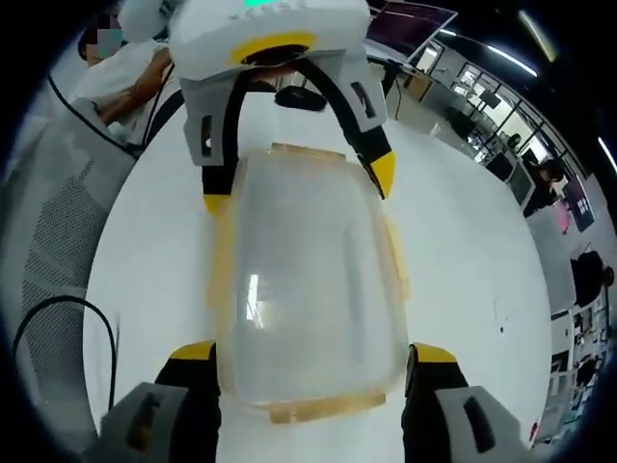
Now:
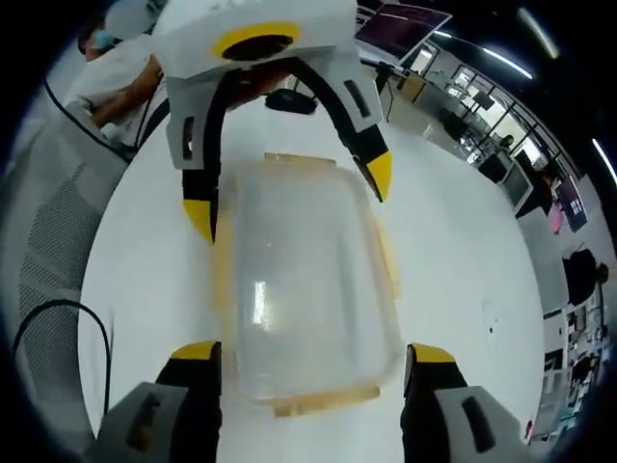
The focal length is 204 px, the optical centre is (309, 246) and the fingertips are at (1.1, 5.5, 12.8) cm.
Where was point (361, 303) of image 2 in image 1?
[370, 302]
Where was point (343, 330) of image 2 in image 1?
[352, 331]
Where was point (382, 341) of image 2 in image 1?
[389, 344]
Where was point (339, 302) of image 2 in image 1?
[349, 301]
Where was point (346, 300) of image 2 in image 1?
[356, 299]
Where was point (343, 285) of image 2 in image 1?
[353, 283]
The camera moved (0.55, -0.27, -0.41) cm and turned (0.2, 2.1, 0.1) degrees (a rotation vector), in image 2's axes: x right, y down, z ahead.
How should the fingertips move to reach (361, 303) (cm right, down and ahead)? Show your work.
Match in image 1: (370, 302)
Lens distortion: small
Without the rotation = (370, 302) rotated by (-0.2, -2.1, -0.1) degrees = (362, 302)
Parallax in x = 362 - 361 = 1 px, too small to triangulate
Depth ~ 17.8 cm
Right of the camera ~ 4.7 cm
Down from the camera ~ 5.2 cm
Offset = (right, down, depth) - fingertips = (4.7, 5.2, 17.8) - (1.1, 5.5, 12.8) = (3.6, -0.3, 5.0) cm
Would closing now pinch that exact spot? no
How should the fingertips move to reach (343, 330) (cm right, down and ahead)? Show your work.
Match in image 1: (352, 331)
Lens distortion: small
Without the rotation = (352, 331) rotated by (-0.2, -2.1, -0.1) degrees = (344, 331)
Parallax in x = 344 - 343 = 1 px, too small to triangulate
Depth ~ 16.2 cm
Right of the camera ~ 2.9 cm
Down from the camera ~ 7.1 cm
Offset = (right, down, depth) - fingertips = (2.9, 7.1, 16.2) - (1.1, 5.5, 12.8) = (1.8, 1.6, 3.4) cm
Would closing now pinch that exact spot? no
